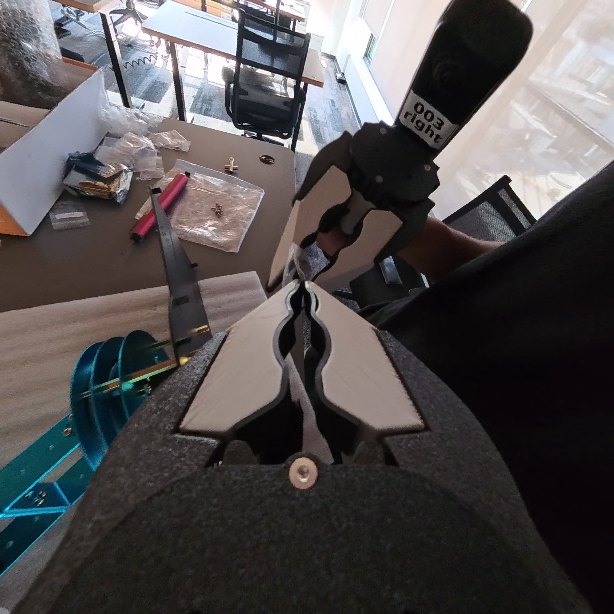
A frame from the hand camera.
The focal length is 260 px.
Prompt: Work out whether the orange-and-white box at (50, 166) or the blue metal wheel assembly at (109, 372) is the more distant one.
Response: I think the orange-and-white box.

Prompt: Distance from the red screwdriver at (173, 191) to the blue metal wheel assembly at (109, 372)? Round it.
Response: Looks like 0.35 metres.

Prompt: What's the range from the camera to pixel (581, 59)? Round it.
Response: Maybe 1.33 metres.

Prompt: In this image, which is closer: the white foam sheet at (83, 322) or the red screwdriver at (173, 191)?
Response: The white foam sheet is closer to the camera.

